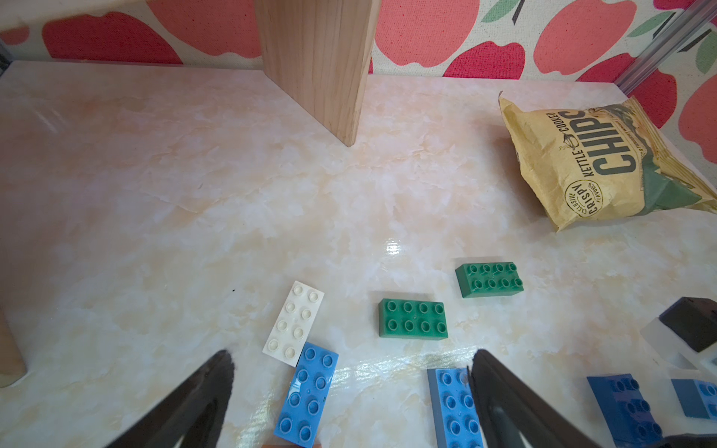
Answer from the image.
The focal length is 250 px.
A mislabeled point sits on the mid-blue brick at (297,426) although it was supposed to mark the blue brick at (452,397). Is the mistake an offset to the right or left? Left.
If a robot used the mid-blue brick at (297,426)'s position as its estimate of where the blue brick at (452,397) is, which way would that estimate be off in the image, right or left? Left.
